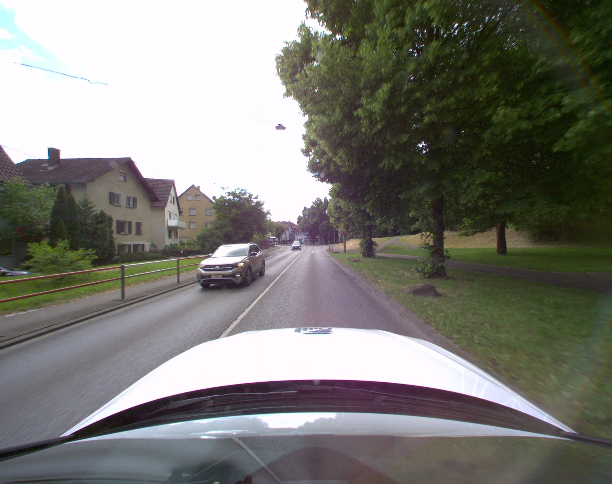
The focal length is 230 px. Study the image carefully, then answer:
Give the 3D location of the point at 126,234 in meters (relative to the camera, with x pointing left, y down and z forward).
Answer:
(18.82, -0.65, 23.48)

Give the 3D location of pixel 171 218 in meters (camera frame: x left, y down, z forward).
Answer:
(20.92, -3.29, 34.56)

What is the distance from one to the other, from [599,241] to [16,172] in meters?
48.3

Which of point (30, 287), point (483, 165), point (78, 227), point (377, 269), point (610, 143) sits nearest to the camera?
point (610, 143)

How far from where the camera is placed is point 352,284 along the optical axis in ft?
25.9

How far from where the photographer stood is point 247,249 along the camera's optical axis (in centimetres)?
1024

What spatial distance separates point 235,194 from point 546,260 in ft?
85.0

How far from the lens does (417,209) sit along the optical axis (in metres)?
12.3

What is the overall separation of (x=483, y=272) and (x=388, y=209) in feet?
16.7

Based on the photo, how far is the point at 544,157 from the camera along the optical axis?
549 cm

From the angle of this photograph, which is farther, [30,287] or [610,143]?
[30,287]

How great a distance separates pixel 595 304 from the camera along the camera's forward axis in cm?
450

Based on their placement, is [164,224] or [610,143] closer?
[610,143]

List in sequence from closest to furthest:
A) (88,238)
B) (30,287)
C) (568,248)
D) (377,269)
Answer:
1. (30,287)
2. (377,269)
3. (88,238)
4. (568,248)

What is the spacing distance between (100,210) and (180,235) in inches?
925

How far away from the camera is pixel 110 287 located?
746 centimetres

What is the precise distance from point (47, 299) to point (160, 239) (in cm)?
2845

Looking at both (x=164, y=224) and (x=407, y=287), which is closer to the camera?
(x=407, y=287)

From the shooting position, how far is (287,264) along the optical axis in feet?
52.7

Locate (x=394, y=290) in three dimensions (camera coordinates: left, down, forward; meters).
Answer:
(-2.16, 1.27, 5.89)

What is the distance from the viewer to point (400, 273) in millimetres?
9620

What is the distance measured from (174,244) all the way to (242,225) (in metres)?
14.0

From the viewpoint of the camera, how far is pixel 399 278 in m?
7.48
